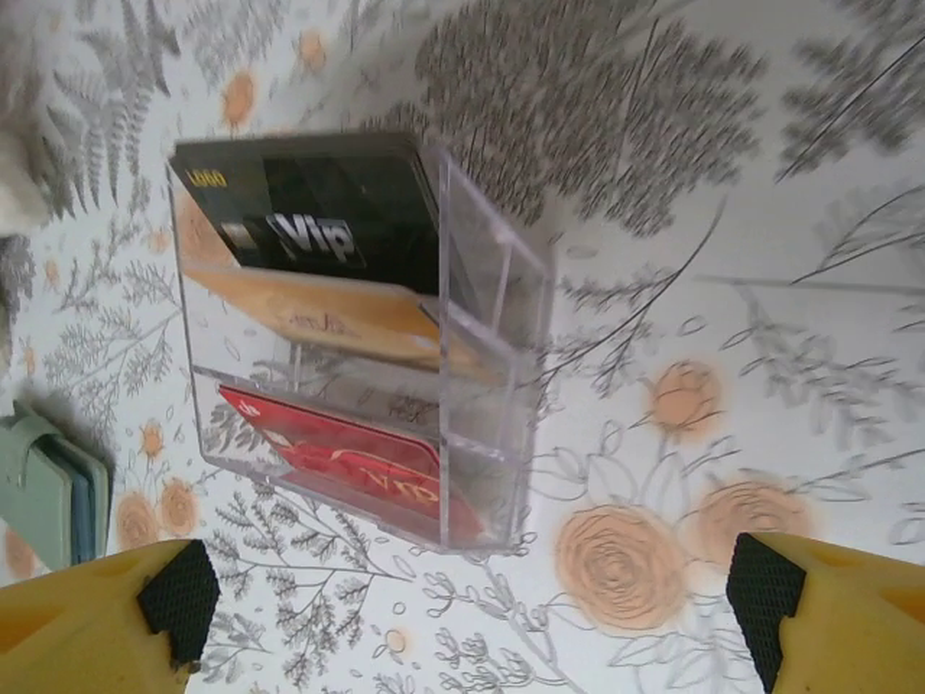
- the card holder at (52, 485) side-to-side offset from the fingertips: 21.8 cm left
- fingertips → the box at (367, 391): 12.9 cm
- the card holder distance from viewpoint: 29.4 cm
